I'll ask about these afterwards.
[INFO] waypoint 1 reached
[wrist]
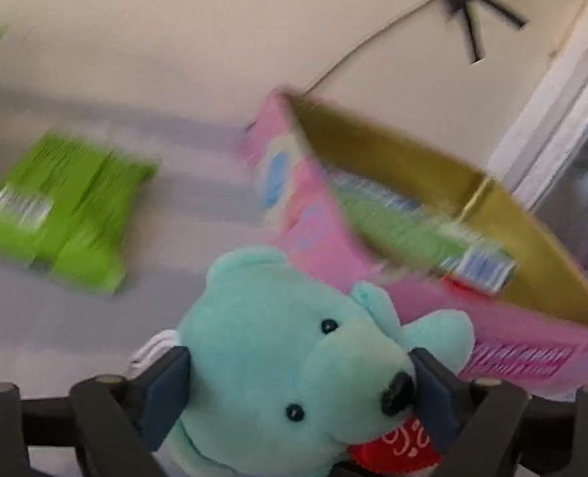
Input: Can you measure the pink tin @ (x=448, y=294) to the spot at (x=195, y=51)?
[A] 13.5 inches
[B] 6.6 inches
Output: [A]
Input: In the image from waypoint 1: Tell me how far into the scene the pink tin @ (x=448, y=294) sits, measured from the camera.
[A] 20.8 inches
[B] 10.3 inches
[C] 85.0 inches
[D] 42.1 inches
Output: [B]
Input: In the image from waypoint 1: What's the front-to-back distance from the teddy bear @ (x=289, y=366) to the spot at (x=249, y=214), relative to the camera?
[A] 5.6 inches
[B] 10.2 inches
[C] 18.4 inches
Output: [B]
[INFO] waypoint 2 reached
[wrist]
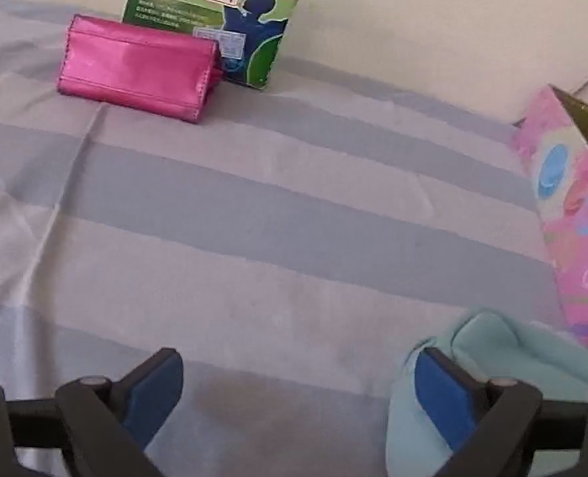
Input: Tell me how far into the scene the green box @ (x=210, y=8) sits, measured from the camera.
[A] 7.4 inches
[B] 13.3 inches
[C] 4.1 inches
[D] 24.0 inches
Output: [B]
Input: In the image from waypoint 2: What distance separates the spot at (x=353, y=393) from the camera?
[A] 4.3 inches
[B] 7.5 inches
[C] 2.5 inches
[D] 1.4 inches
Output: [B]
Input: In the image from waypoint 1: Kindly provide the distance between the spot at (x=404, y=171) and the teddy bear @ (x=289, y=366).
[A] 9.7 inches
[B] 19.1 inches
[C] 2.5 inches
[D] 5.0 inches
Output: [B]
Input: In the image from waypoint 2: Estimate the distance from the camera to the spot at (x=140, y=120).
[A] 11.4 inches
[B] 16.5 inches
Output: [A]
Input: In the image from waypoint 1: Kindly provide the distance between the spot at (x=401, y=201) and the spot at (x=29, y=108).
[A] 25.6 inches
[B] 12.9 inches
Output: [B]
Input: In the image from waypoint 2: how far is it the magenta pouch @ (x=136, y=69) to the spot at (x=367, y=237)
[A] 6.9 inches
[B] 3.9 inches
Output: [A]
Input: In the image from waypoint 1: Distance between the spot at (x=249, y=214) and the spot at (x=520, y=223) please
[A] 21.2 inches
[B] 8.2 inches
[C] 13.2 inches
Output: [C]
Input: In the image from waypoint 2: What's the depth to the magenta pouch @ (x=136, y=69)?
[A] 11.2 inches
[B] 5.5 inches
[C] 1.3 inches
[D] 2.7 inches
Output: [A]
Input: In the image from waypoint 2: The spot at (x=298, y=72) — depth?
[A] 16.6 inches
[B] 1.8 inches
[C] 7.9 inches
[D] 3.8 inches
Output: [A]
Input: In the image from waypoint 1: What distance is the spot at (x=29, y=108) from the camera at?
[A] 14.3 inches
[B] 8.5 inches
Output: [A]
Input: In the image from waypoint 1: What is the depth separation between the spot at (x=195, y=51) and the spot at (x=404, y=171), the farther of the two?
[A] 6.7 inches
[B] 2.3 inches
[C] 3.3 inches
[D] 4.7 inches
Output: [D]
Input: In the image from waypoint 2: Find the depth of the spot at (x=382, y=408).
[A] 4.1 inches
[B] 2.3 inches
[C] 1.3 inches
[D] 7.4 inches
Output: [D]
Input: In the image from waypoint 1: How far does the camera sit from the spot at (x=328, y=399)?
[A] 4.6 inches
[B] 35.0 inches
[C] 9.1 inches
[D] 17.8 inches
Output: [A]
